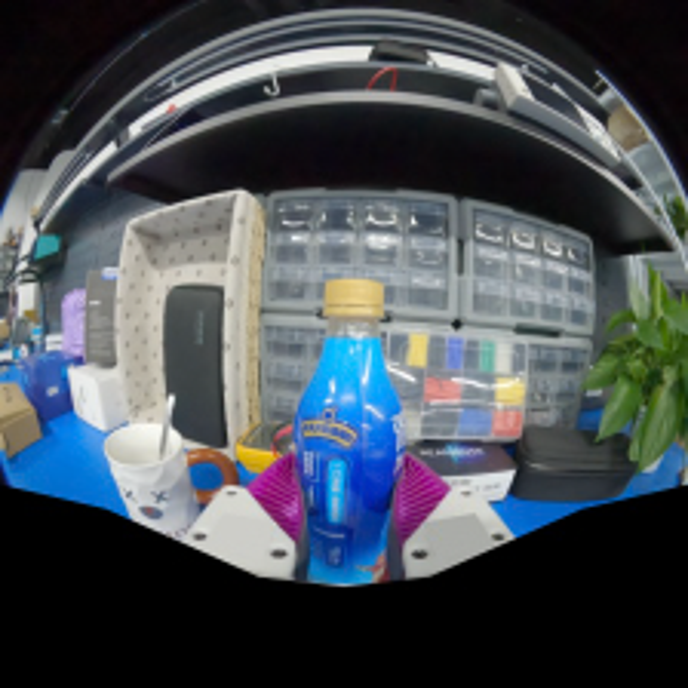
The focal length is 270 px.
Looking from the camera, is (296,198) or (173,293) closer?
(173,293)

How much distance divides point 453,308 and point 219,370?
313mm

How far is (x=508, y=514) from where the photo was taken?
21.0cm

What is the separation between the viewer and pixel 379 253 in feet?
1.158

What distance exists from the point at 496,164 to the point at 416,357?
12.21 inches

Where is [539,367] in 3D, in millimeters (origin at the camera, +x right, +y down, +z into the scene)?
(303, 39, 339)

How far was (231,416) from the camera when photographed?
30.1cm

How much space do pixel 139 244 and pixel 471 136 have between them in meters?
0.527

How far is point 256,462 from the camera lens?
0.288 m

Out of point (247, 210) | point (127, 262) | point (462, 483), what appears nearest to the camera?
point (462, 483)

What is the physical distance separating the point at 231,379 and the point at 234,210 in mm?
203

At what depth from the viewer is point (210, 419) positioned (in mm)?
311

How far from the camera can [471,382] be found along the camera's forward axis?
0.983ft

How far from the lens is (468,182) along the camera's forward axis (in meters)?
0.363

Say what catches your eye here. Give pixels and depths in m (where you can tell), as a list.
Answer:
- blue bottle [345,431]: 0.100 m
- white cup [145,468]: 0.135 m
- blue bench [69,462]

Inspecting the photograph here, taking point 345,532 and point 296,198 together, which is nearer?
point 345,532

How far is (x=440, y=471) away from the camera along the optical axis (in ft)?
0.807

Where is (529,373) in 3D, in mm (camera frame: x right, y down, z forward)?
(286, 48, 343)
